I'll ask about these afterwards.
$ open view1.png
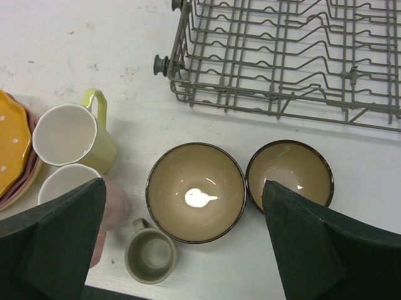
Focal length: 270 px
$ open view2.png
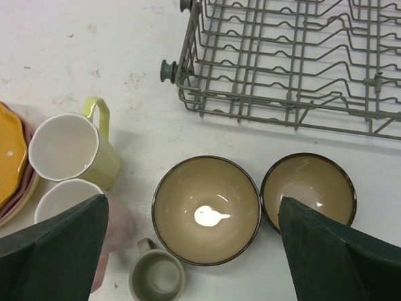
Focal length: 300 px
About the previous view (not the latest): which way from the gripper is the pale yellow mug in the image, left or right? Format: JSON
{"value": "left"}
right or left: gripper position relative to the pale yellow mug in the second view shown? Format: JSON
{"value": "right"}
